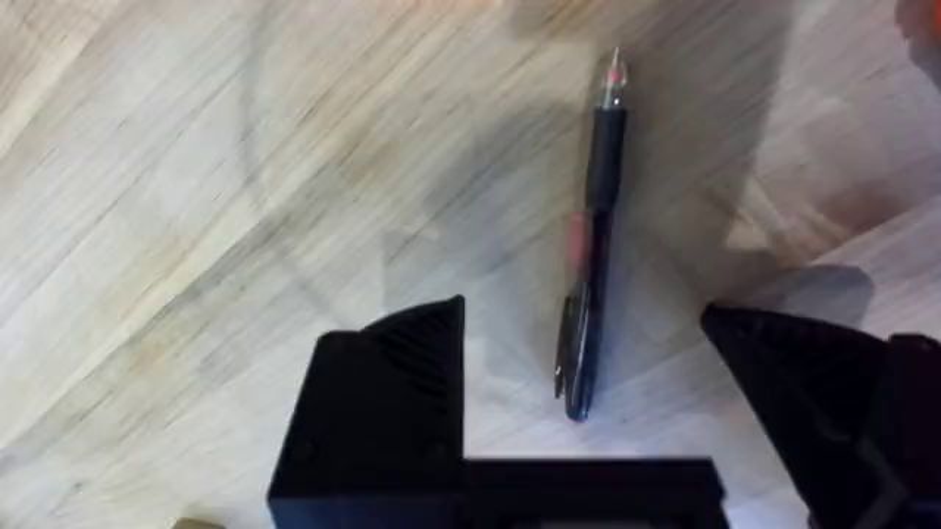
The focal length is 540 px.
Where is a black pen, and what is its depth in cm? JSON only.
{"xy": [582, 310], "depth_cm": 20.6}
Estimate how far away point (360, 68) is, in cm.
19.3
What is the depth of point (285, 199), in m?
0.22
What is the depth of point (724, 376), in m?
0.22
